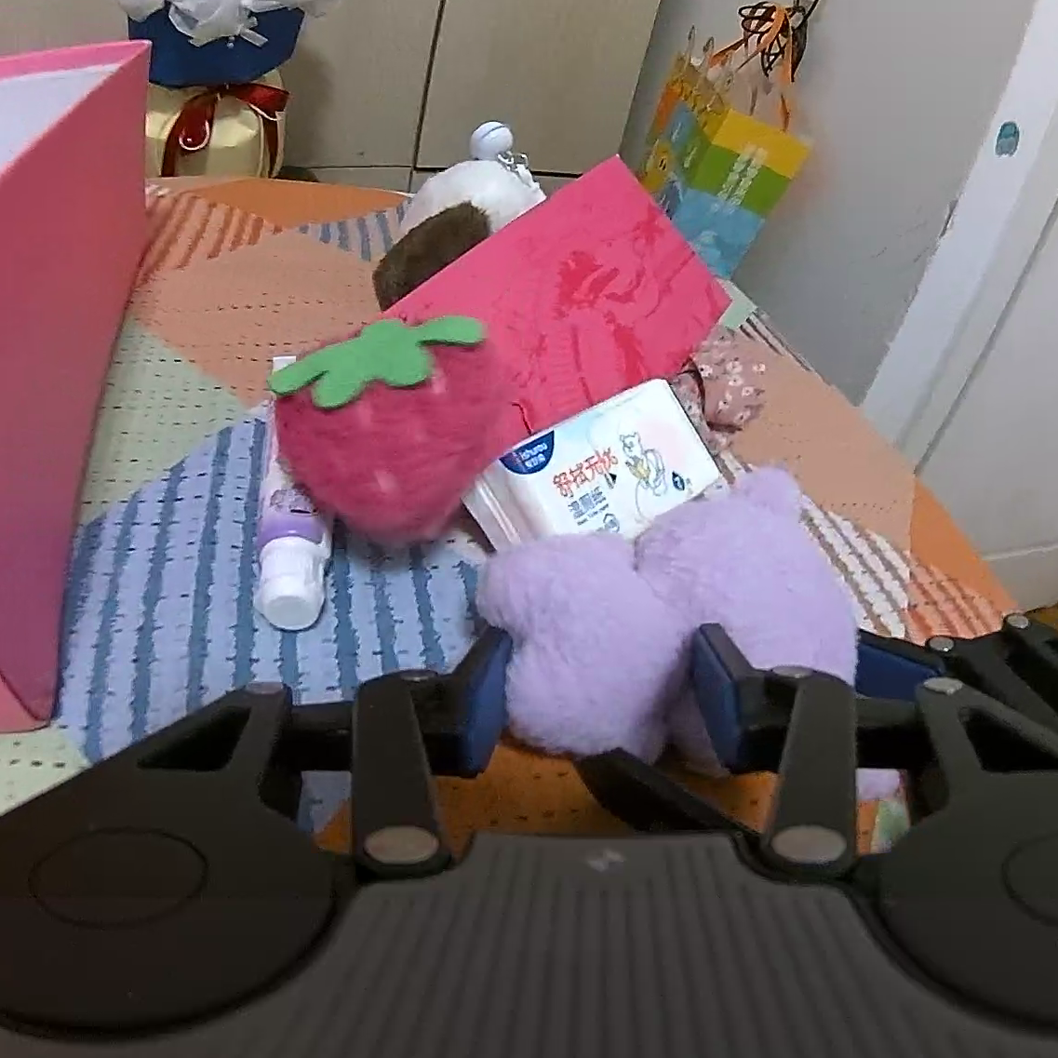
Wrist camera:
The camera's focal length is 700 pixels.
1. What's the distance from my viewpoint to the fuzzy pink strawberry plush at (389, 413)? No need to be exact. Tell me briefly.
The fuzzy pink strawberry plush at (389, 413) is at a depth of 0.16 meters.
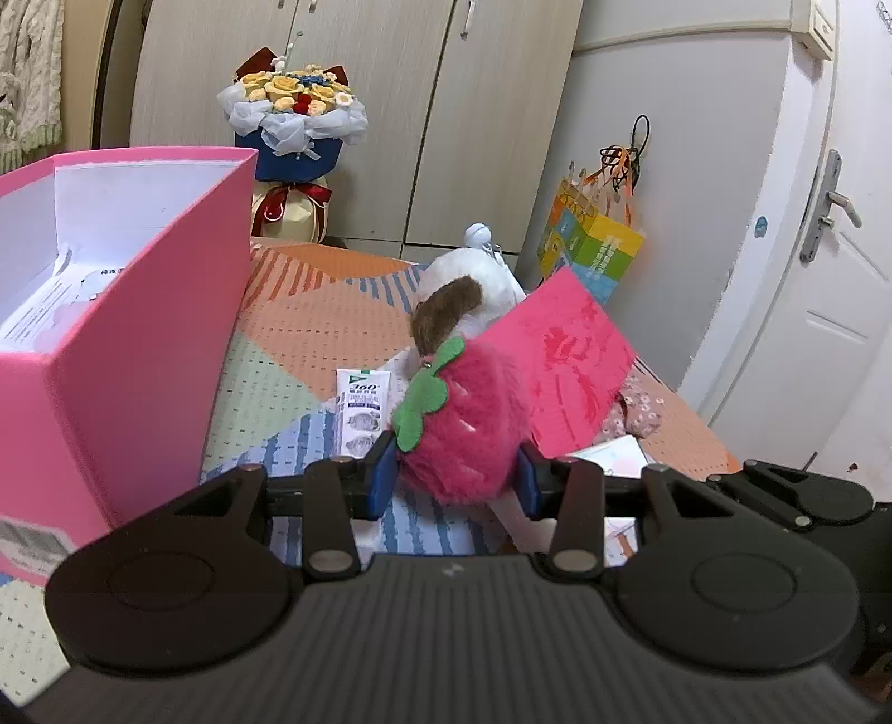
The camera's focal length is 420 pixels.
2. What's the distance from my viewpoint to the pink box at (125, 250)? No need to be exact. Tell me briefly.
The pink box at (125, 250) is at a depth of 0.26 meters.
